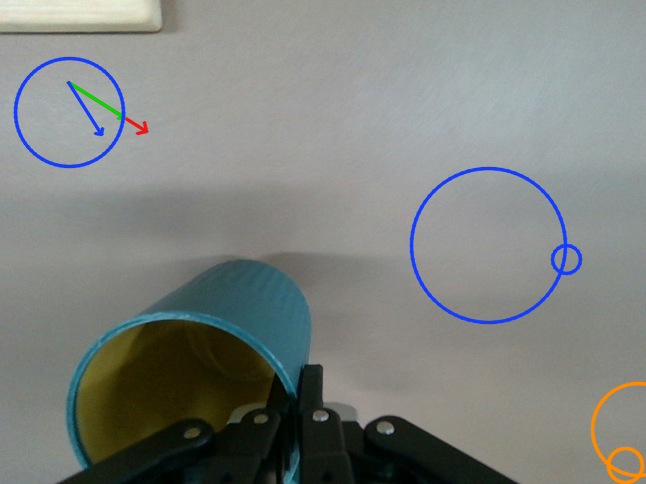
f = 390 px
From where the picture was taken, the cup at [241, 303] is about 15.0 cm away.
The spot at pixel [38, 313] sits 25.1 cm from the camera.
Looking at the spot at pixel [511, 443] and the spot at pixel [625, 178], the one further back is the spot at pixel [511, 443].
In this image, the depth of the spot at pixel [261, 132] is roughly 22.9 cm.
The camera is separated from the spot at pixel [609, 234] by 24.5 cm.
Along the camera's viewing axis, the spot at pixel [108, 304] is 25.1 cm out.
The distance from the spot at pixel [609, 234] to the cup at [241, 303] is 23.4 cm.
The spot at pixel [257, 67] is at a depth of 22.1 cm.
